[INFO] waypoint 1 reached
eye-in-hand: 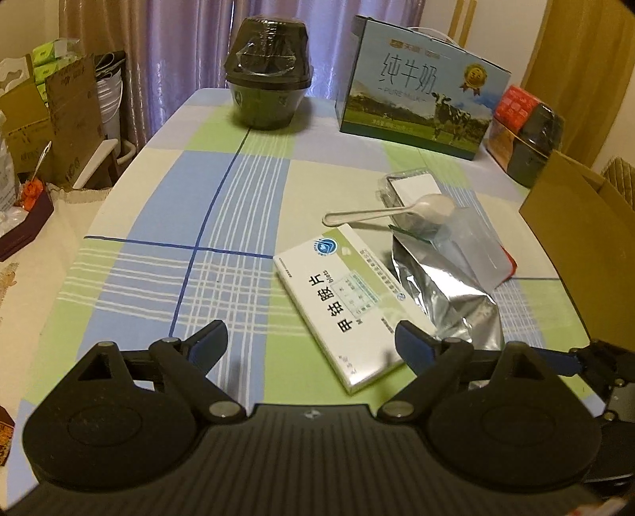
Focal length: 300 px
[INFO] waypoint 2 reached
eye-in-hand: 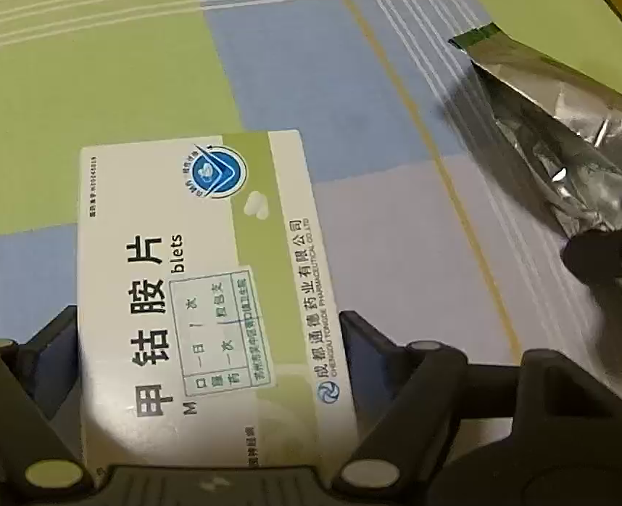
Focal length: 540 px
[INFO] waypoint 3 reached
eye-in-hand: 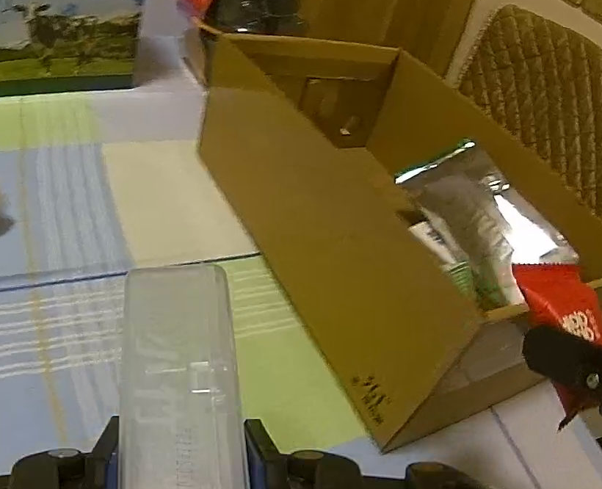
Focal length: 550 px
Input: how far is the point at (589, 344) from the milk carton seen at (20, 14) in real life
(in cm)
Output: I get 54.9 centimetres.
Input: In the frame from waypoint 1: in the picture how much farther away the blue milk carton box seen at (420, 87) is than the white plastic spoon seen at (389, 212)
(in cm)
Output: Close to 10.3 centimetres.
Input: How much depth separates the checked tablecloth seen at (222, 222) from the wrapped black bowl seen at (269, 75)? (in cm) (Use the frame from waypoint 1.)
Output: It's 5.8 centimetres deeper.
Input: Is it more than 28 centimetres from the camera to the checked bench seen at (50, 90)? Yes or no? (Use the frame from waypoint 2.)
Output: No
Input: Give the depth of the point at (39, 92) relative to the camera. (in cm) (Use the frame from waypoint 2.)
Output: Around 19.2 centimetres.
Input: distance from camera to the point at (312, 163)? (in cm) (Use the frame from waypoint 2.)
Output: Maybe 20.0 centimetres.
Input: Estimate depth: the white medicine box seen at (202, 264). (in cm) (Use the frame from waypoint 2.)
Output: About 14.5 centimetres from the camera.
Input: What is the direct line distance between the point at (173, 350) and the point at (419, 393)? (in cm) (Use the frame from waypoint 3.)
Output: Roughly 20.1 centimetres in a straight line.
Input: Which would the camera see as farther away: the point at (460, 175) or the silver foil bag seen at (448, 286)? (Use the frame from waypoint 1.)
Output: Probably the point at (460, 175).
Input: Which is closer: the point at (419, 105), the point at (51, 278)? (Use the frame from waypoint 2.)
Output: The point at (51, 278), it seems.
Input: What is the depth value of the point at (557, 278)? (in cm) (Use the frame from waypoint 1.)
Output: Looks like 31.4 centimetres.
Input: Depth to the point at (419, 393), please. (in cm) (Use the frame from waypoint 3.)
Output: 29.6 centimetres.
